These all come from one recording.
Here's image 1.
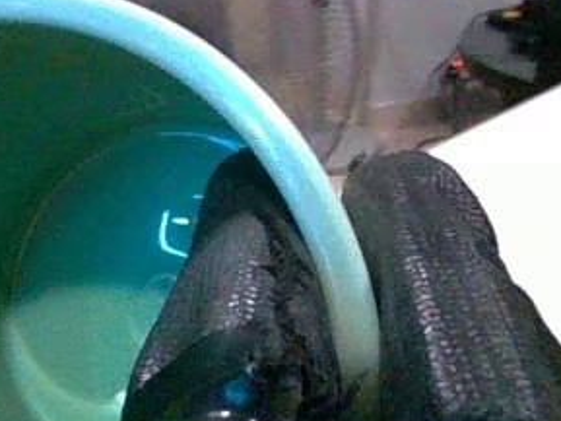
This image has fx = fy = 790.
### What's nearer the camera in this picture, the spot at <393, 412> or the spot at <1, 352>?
The spot at <393, 412>.

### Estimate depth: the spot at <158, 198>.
126 millimetres.

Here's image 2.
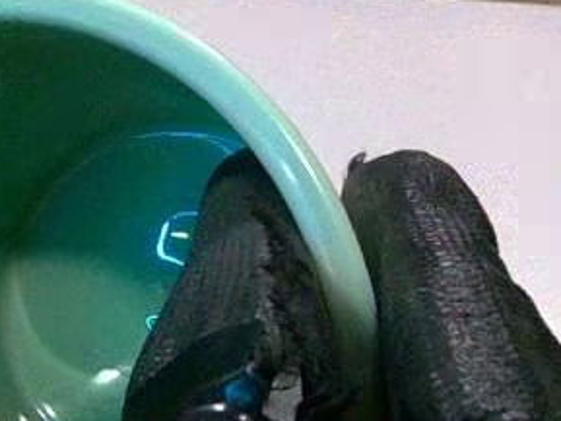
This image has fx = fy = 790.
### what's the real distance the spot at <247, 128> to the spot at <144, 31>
14 millimetres.

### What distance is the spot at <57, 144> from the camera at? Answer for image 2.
129 millimetres.

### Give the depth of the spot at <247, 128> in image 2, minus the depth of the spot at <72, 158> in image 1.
-54 millimetres.

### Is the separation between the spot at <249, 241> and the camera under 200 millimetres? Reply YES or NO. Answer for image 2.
YES.

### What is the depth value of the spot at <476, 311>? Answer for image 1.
62 millimetres.

